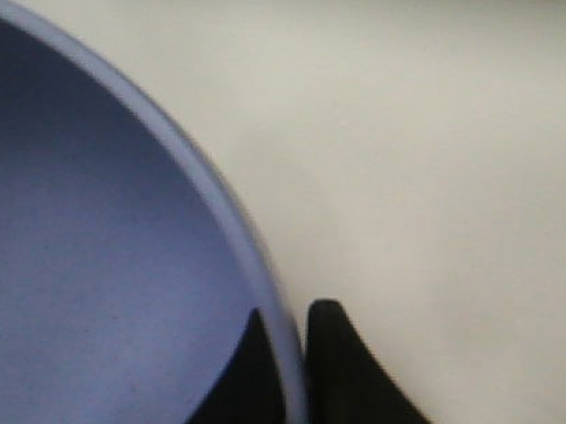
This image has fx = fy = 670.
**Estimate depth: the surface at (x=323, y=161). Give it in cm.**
35.5 centimeters

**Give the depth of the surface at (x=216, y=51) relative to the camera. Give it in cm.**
36.3 centimeters

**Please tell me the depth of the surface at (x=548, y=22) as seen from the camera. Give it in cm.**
27.5 centimeters

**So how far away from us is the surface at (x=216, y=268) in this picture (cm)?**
14.6 centimeters

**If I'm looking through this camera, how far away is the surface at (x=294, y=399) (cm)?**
10.6 centimeters

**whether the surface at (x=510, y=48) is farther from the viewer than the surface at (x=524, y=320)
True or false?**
False

